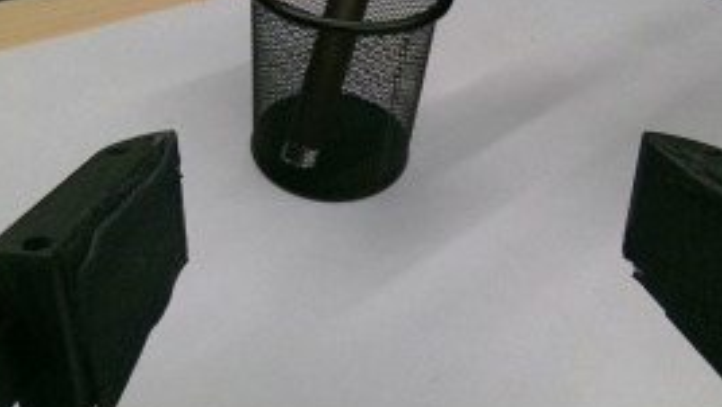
### How far from the camera would you say point (157, 87) is? Answer in a sentence.
The distance between the lens and point (157, 87) is 33.2 cm.

### Point (92, 55) or point (494, 254), which one's closer? Answer in a sentence.
Of point (92, 55) and point (494, 254), the one nearer the lens is point (494, 254).

### At which pixel can you see the cup, and how far away, in centimetres? If it isn't there, say missing.
(343, 71), 23.3 cm

